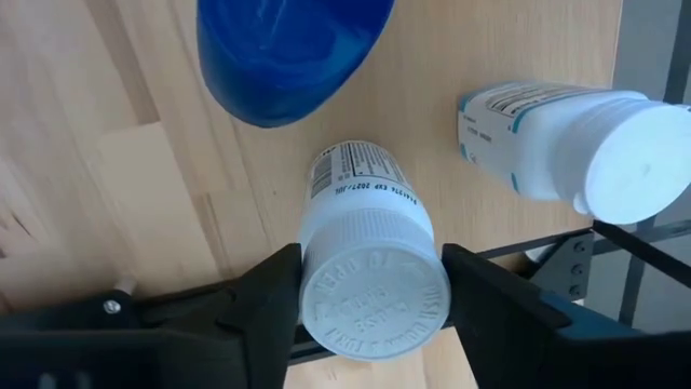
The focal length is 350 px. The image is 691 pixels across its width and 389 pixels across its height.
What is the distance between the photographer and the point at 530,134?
12.6cm

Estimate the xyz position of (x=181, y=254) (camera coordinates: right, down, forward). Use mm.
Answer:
(-110, 40, 239)

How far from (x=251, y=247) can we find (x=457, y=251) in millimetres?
176

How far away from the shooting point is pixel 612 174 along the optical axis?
10.8 centimetres

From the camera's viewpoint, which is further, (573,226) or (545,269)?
(545,269)

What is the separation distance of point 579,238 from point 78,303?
336mm

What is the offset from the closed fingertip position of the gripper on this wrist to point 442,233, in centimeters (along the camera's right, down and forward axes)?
(4.8, 0.4, 9.8)

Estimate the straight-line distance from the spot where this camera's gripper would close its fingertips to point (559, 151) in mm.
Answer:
71

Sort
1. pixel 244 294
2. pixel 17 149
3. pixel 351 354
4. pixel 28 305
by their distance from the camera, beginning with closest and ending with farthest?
pixel 244 294
pixel 351 354
pixel 17 149
pixel 28 305

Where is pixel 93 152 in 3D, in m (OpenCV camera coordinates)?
(-0.148, -0.026, 0.206)

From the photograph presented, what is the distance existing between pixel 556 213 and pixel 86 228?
0.295 metres

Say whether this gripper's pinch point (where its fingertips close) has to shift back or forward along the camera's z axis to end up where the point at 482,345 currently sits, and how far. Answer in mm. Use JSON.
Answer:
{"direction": "back", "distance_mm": 28}

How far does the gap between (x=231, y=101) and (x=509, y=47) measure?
5.74 inches

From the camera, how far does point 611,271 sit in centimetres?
148.0

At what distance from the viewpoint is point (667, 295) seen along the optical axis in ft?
5.163

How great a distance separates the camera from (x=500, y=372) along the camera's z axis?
0.244 ft

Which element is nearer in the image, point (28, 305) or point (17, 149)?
point (17, 149)

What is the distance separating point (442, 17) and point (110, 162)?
202 mm

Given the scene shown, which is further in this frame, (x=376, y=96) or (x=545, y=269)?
(x=545, y=269)

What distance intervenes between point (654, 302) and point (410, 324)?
2.084m

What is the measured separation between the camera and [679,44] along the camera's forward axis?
44.04 inches

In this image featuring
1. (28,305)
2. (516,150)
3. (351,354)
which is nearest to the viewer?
(351,354)

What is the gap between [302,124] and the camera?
173 millimetres

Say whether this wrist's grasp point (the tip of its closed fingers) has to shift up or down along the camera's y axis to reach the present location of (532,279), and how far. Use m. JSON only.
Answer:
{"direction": "down", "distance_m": 0.043}

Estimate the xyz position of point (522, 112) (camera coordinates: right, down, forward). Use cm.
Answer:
(6.8, -3.1, 13.1)

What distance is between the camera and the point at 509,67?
0.575ft

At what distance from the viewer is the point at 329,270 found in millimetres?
94
